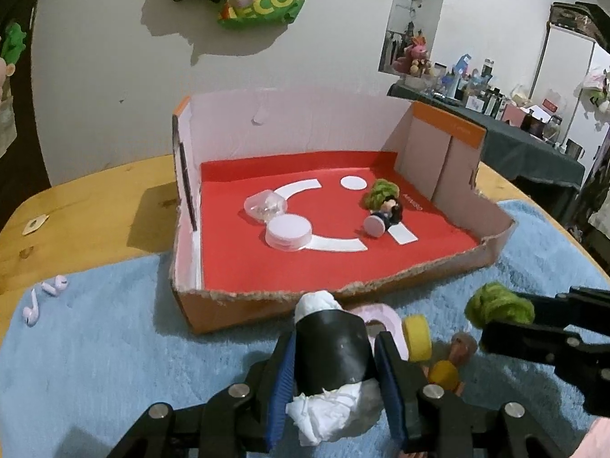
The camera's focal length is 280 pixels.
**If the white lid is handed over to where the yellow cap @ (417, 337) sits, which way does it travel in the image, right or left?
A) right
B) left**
A)

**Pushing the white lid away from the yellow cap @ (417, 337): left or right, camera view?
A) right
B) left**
B)

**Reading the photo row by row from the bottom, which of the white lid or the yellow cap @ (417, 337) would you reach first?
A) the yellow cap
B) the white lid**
A)

